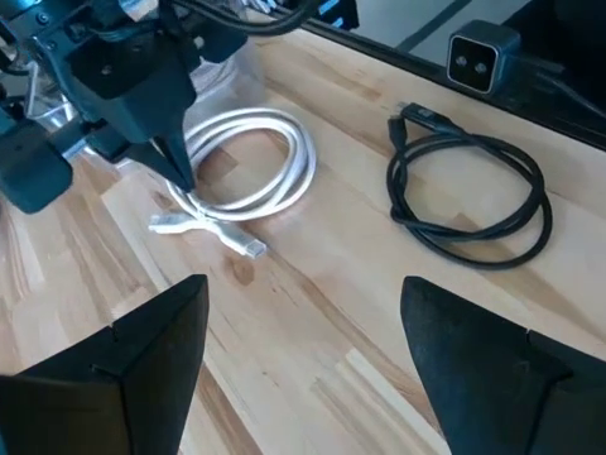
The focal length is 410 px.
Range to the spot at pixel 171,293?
9.1cm.
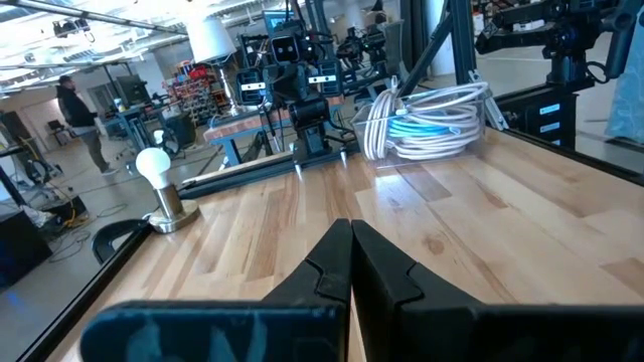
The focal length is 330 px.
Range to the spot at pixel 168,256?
48.6cm.
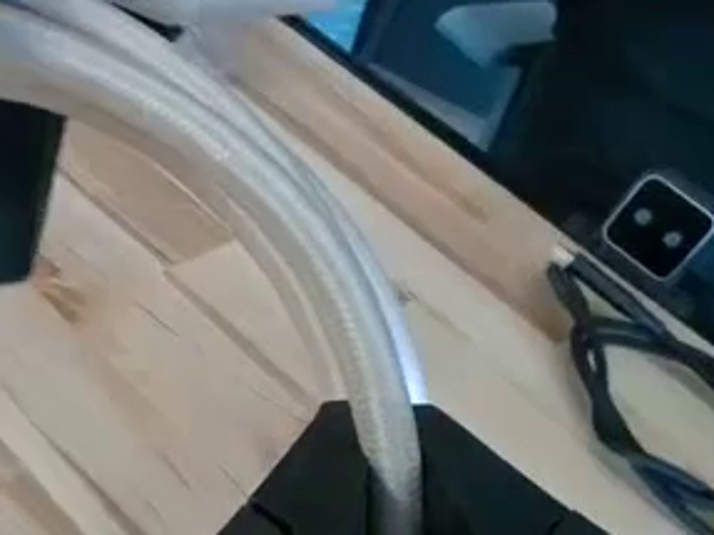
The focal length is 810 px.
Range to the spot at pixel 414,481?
8.5cm.
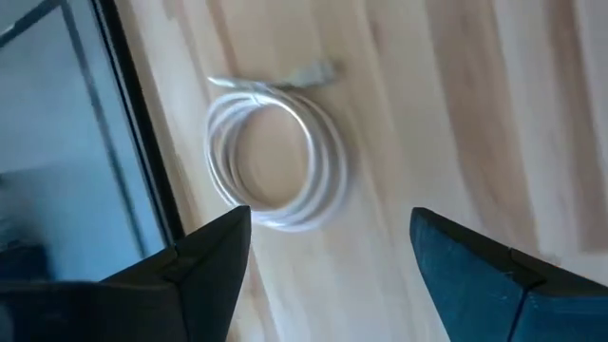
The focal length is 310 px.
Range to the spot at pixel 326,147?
27.4cm.
